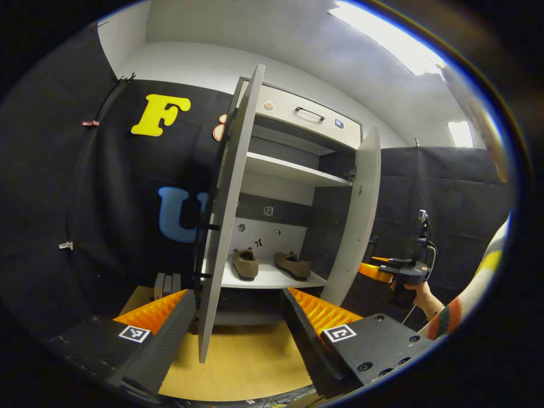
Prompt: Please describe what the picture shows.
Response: The picture shows an open cabinet with a pair of brown shoes on a shelf, viewed between two gripper fingers, while a person at the right holds a black and orange device.

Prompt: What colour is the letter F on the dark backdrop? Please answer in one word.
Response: Yellow

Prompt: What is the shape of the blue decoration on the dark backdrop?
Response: The letter U

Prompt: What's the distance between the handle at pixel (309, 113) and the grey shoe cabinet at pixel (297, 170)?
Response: 0.255m

